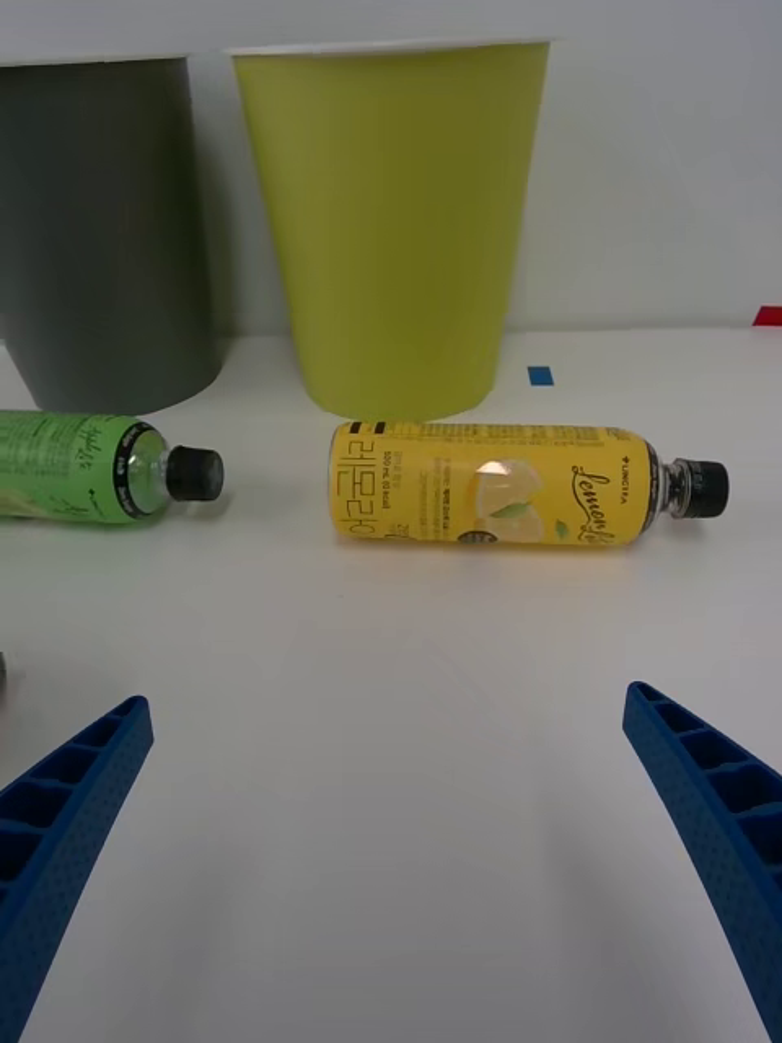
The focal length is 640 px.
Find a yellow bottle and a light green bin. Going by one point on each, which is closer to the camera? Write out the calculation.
Yellow bottle: at (487, 488), depth ≈ 32.2 cm
Light green bin: at (396, 212), depth ≈ 37.8 cm
Comparison: 32.2 < 37.8
Closer to the camera: yellow bottle
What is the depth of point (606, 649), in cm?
29.8
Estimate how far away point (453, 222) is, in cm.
38.8
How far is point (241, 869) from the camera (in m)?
0.223
